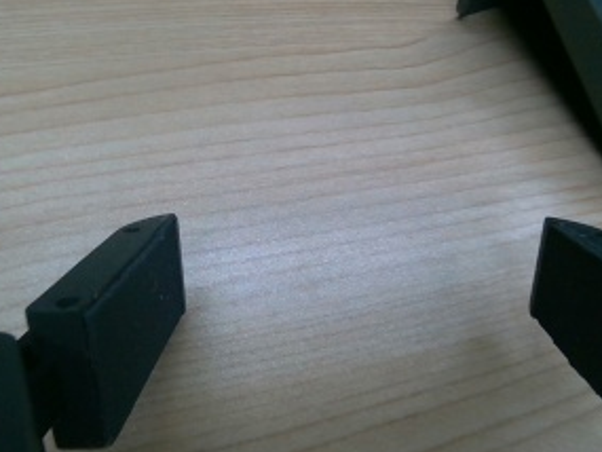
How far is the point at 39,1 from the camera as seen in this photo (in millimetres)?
153

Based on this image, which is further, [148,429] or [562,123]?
[562,123]

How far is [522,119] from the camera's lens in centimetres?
14.5

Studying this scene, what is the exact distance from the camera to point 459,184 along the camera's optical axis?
0.431 ft

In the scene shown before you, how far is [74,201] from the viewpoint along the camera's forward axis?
12.0cm

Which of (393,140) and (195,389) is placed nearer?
(195,389)

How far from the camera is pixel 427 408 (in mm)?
102

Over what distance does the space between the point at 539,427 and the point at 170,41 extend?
151 mm

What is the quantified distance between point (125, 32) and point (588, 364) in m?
0.156

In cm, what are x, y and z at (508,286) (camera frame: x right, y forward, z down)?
(5.4, 11.8, 1.6)

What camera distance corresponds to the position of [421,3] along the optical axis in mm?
168

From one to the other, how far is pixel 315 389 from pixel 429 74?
107 mm

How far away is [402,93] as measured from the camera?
5.74 inches

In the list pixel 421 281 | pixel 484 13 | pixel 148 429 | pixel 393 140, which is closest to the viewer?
pixel 148 429

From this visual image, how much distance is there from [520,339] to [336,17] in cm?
12.0

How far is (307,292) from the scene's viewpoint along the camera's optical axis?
0.370 feet

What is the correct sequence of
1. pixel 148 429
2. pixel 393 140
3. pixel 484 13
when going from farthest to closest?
pixel 484 13
pixel 393 140
pixel 148 429

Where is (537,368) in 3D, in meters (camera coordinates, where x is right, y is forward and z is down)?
(0.057, 0.108, 0.034)

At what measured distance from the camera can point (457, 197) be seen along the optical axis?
0.129 m

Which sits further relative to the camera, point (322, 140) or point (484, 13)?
point (484, 13)

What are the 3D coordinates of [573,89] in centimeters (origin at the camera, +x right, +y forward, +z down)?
(9.4, 15.3, -4.7)

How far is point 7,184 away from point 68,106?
0.095 ft

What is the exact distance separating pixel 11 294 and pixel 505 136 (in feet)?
0.468
